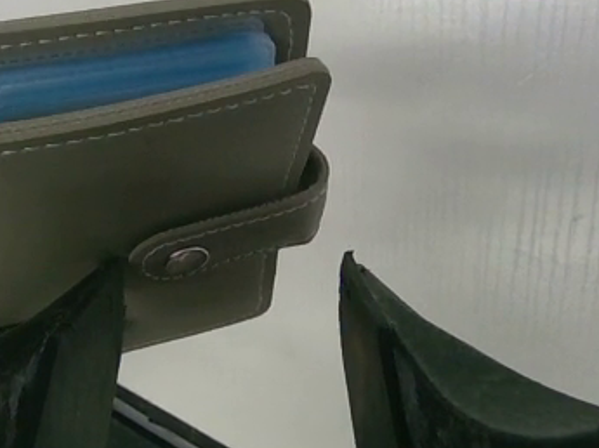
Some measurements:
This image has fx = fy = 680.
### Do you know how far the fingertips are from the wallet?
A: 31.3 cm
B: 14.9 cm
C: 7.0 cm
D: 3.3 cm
D: 3.3 cm

